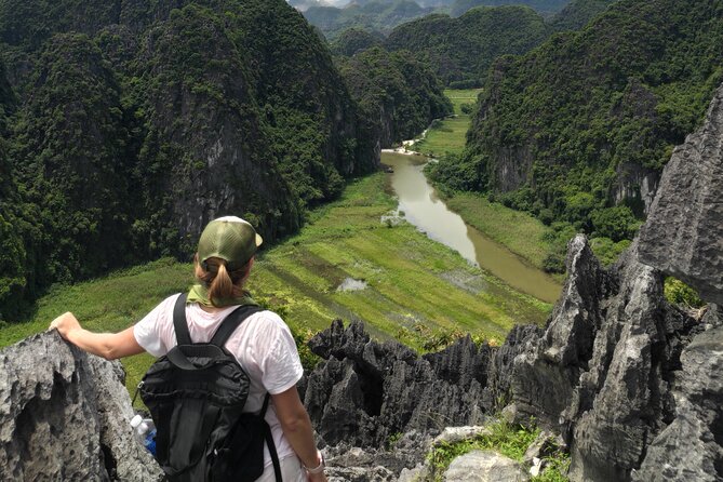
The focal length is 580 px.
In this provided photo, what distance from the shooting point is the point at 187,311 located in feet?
11.8

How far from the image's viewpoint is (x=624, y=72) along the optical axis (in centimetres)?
5769

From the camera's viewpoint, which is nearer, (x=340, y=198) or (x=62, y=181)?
(x=62, y=181)

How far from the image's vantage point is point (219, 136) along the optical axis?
49.6 metres

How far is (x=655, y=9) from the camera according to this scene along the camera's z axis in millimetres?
62719

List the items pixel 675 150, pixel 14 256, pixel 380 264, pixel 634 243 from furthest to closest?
pixel 380 264
pixel 14 256
pixel 634 243
pixel 675 150

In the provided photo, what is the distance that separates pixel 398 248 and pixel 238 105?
19502 mm

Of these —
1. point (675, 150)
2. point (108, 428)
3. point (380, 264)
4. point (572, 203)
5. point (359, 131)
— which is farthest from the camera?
point (359, 131)

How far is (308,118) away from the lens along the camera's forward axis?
67.7 metres

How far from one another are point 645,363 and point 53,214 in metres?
45.2

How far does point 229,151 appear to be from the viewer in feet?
163

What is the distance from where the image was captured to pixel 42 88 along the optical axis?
46.3m

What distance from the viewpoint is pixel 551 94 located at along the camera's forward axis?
6206 centimetres

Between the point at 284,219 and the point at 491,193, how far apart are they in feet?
77.1

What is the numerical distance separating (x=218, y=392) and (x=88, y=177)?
46.9 m

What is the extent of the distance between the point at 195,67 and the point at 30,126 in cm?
1415

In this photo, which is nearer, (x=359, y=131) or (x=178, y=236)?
(x=178, y=236)

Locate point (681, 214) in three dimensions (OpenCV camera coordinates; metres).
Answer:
(3.10, -0.26, 5.62)

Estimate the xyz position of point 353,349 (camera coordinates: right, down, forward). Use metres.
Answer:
(-0.23, 3.26, 17.44)

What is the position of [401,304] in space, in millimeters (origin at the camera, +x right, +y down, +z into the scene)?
(2495, 3945, 36219)

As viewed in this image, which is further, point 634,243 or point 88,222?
point 88,222

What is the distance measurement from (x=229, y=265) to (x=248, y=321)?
37cm

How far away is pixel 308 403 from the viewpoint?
15.7 meters
